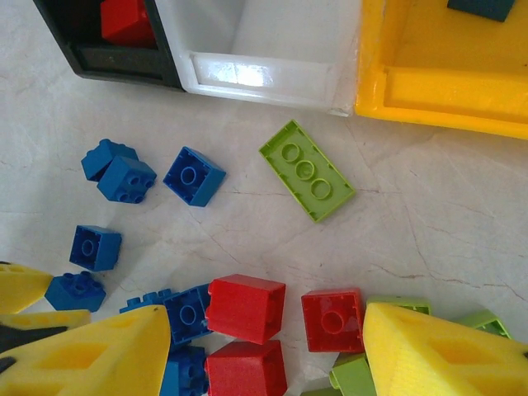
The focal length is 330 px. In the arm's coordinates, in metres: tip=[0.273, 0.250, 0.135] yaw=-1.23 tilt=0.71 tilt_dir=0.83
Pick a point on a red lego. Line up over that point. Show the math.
Red lego: at (244, 311)
Where the gripper would land: (337, 281)
Gap right in the picture ~ -0.050 m
Gap up in the picture ~ -0.015 m
Picture right, in the arm's axes = (cos(yaw), sin(yaw)) = (cos(-1.23), sin(-1.23)) = (0.334, -0.942)
Picture up, in the arm's axes = (-sin(yaw), cos(yaw)) = (0.942, 0.334)
Move = gap right * picture right + gap up * picture up = -0.050 * (0.334, -0.942) + (-0.015) * (0.942, 0.334) = (-0.031, 0.042) m
Goal = tip + move = (0.273, 0.250) + (-0.031, 0.042) = (0.242, 0.292) m
Length of the move = sqrt((-0.031)**2 + 0.042**2) = 0.052 m
Lined up to begin with (within 0.02 m)? 0.052 >= 0.02, so no
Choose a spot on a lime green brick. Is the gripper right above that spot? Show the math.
Lime green brick: at (312, 179)
Where the gripper would land: (337, 281)
Gap right in the picture ~ -0.011 m
Gap up in the picture ~ 0.065 m
Picture right, in the arm's axes = (cos(yaw), sin(yaw)) = (cos(-1.23), sin(-1.23)) = (0.334, -0.942)
Picture up, in the arm's axes = (-sin(yaw), cos(yaw)) = (0.942, 0.334)
Move = gap right * picture right + gap up * picture up = -0.011 * (0.334, -0.942) + 0.065 * (0.942, 0.334) = (0.058, 0.032) m
Goal = tip + move = (0.273, 0.250) + (0.058, 0.032) = (0.331, 0.282) m
Length of the move = sqrt(0.058**2 + 0.032**2) = 0.066 m
Lined up (within 0.02 m)? 0.066 >= 0.02, so no
